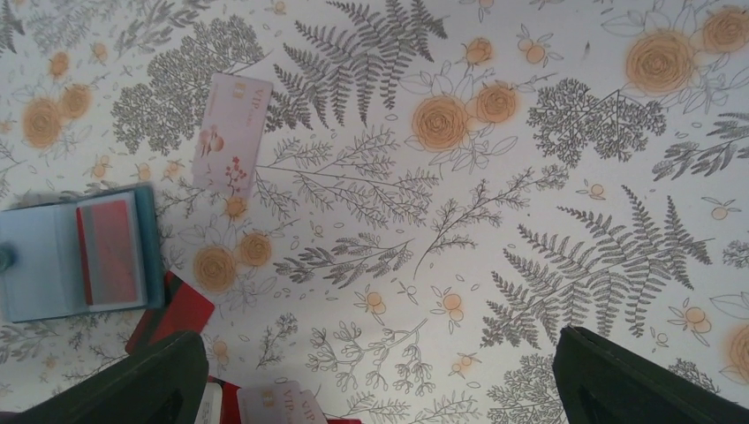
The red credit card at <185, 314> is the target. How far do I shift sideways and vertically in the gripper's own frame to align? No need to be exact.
0.17 m to the left, then 0.14 m down
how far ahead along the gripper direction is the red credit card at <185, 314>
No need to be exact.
about 0.18 m
